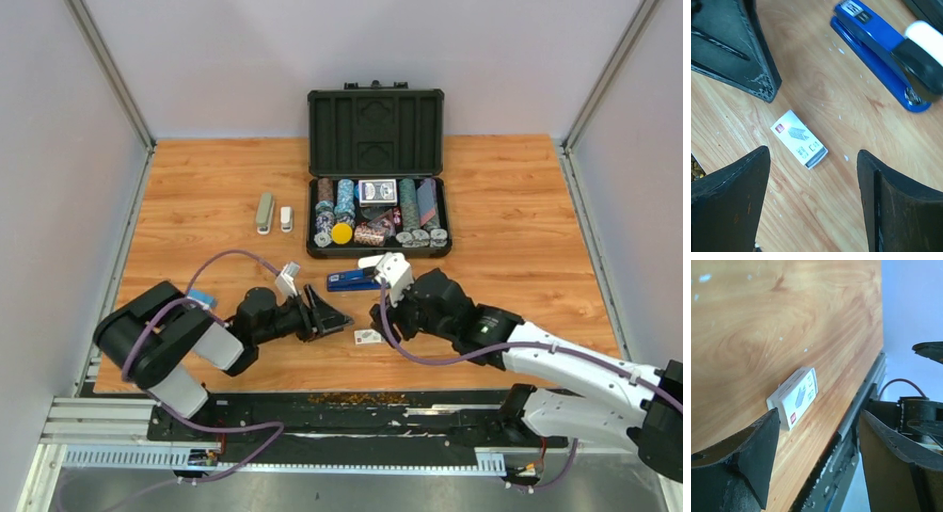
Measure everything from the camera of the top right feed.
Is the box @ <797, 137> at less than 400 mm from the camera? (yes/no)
yes
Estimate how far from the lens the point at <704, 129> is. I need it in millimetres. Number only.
262
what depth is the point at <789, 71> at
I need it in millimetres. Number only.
265
